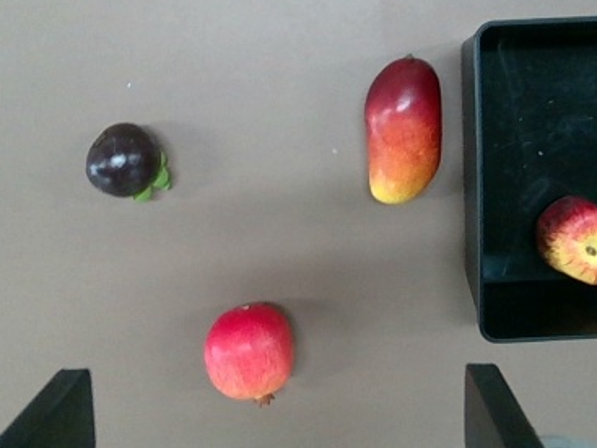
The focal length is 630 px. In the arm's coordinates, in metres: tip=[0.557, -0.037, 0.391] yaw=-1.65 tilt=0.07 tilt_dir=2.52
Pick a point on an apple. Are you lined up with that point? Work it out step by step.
Apple: pixel (583, 240)
Going straight down, the gripper lands at: (327, 146)
Offset right in the image: about 0.206 m
Offset up in the image: about -0.073 m
Image right, in the arm's axes = (cos(yaw), sin(yaw)) = (cos(-1.65), sin(-1.65)) = (-0.079, -0.997)
Image up, in the arm's axes = (-sin(yaw), cos(yaw)) = (0.997, -0.079)
Move = offset right * image right + offset up * image up = 0.206 * (-0.079, -0.997) + (-0.073) * (0.997, -0.079) = (-0.089, -0.200) m
New position = tip + move = (0.557, -0.037) + (-0.089, -0.200) = (0.468, -0.237) m
Distance to move = sqrt((-0.089)^2 + (-0.200)^2) = 0.219 m
Lined up (within 0.02 m)? 0.219 >= 0.02, so no
